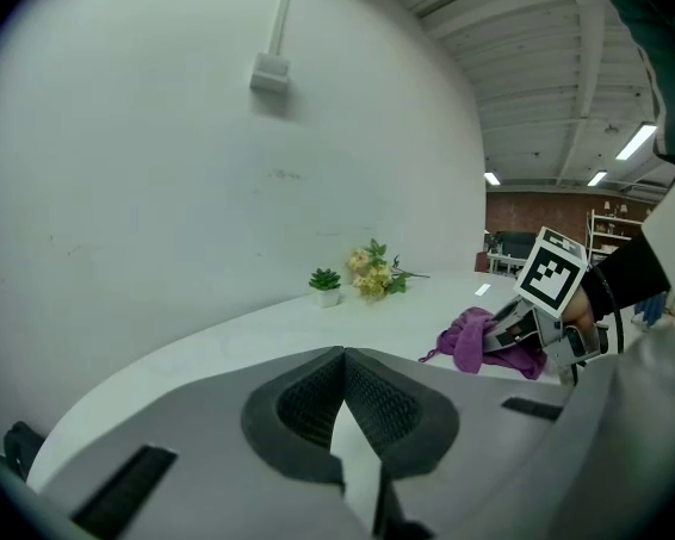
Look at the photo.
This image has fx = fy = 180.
The camera is separated from point (410, 235) by 71 cm.
Checking point (308, 265) against point (431, 221), the one with less depth is point (308, 265).
In this image, point (341, 249) is behind point (278, 231) by roughly 11 cm.
Checking point (214, 337) against point (468, 137), the one with less depth is point (214, 337).
